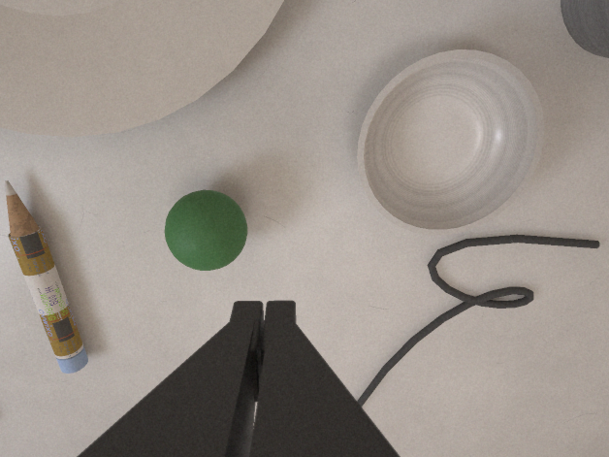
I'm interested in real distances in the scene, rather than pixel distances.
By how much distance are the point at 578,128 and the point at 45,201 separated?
277 millimetres

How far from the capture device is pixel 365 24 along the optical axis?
0.603ft

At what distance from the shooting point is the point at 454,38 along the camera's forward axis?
0.187 meters

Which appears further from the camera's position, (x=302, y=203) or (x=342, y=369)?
(x=342, y=369)

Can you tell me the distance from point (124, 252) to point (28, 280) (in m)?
0.050

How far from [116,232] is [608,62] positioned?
0.260m

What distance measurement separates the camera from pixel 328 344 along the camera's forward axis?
0.255m

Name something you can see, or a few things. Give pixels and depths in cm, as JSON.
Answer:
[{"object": "marker", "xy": [45, 284], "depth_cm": 21.9}, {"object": "ball", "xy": [206, 230], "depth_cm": 18.1}]

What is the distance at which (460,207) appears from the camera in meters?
0.205

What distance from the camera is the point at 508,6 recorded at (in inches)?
7.16

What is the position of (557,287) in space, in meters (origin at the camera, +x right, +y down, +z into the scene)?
(0.149, 0.035, 0.241)

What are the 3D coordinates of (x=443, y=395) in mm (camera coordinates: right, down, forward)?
(93, 112, 273)

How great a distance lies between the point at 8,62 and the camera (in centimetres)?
17.8

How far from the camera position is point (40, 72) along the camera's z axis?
179mm

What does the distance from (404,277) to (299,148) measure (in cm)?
9.7

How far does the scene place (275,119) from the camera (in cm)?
20.0

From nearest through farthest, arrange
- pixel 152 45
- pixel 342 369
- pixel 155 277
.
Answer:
1. pixel 152 45
2. pixel 155 277
3. pixel 342 369

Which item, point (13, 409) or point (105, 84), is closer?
point (105, 84)
